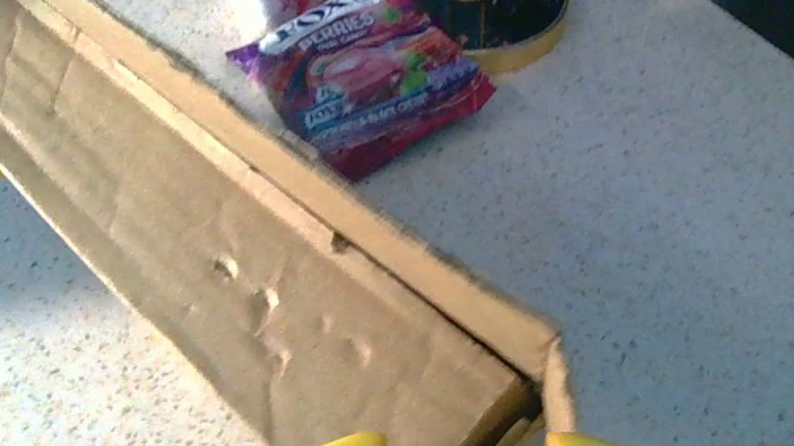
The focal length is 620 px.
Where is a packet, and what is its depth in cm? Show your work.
Pixel: (363, 76)
Edges: (286, 120), (440, 31)
Size in pixels = sqrt((440 - 286)^2 + (120 - 31)^2) = 178 px
True size: about 11.6 cm
Distance from the camera = focal length * true size / size in pixels = 620 * 11.6 / 178 = 40.4 cm
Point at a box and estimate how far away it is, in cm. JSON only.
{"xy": [326, 323], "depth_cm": 14.7}
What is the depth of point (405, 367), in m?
0.140
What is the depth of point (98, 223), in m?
0.167
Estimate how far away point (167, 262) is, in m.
0.159
